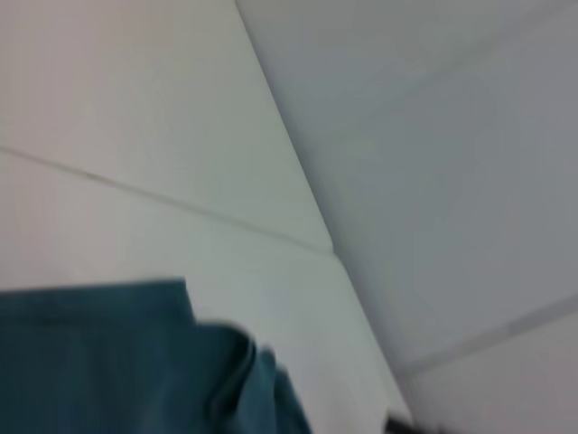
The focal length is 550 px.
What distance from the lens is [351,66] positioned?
2.957 ft

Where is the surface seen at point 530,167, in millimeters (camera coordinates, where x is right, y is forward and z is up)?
(330, 742, 71)

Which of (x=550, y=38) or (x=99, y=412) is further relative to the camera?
(x=550, y=38)

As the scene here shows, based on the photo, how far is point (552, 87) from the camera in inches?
29.33

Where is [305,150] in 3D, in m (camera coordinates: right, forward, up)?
(0.038, 0.927, 0.119)

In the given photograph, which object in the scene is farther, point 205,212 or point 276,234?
point 276,234

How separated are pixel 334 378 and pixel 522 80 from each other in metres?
0.484

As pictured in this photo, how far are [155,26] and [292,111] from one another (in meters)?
0.328

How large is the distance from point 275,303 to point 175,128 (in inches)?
8.37

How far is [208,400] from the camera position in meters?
0.378

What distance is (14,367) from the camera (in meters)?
0.277

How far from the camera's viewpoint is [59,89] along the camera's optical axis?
0.442 m

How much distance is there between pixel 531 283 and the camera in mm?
720

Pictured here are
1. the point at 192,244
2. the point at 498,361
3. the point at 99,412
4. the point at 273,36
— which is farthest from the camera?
the point at 273,36

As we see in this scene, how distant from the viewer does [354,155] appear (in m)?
0.878

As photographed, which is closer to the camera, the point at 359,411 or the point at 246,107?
the point at 359,411

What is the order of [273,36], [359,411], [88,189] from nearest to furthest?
1. [88,189]
2. [359,411]
3. [273,36]

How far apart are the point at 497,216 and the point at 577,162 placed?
118 mm

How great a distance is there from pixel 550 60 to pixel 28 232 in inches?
27.45

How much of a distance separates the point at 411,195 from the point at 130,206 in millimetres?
490

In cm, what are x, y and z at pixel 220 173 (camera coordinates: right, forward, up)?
(-7.1, 62.3, 5.4)

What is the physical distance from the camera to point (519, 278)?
2.387 ft

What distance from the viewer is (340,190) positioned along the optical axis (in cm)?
88.3
